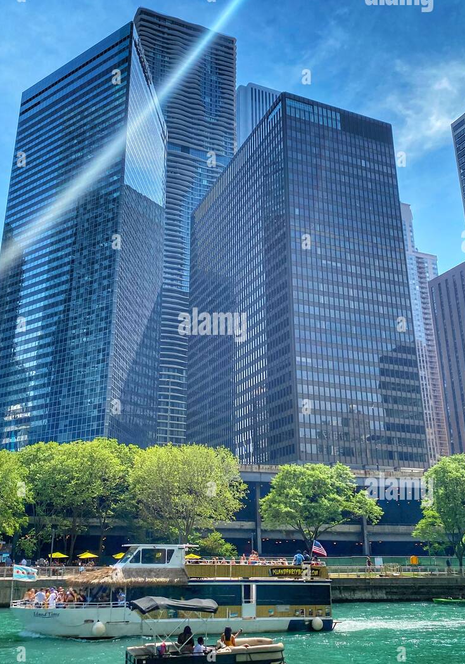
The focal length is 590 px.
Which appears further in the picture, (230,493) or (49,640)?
(230,493)

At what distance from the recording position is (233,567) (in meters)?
43.6

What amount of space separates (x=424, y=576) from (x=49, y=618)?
44884mm

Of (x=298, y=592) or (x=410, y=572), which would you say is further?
(x=410, y=572)

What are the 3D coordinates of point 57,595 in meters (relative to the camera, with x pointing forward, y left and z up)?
(40.73, 12.30, -18.64)

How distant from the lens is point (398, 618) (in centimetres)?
4989

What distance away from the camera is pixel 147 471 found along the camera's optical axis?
7557 cm

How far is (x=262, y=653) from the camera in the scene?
90.0ft

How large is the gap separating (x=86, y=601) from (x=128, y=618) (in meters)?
3.12

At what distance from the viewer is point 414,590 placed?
2581 inches

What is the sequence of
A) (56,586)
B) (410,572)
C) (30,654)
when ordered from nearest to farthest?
(30,654)
(56,586)
(410,572)

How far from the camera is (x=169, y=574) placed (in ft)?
139

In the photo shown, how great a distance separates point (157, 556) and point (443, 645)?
2052cm

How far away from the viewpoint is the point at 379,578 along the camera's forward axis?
214ft

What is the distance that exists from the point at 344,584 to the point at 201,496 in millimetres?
20180

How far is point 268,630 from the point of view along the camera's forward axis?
42769mm

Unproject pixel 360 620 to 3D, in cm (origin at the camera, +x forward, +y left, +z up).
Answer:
(4825, -1052, -2377)

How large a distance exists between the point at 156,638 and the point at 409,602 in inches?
1514

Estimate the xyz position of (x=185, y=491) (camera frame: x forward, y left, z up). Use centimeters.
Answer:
(7390, 597, -2018)

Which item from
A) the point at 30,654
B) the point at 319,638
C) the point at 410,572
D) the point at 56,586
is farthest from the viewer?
the point at 410,572

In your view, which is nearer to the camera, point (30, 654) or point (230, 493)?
point (30, 654)

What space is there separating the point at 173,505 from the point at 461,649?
4394 cm

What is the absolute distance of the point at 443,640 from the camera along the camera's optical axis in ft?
128
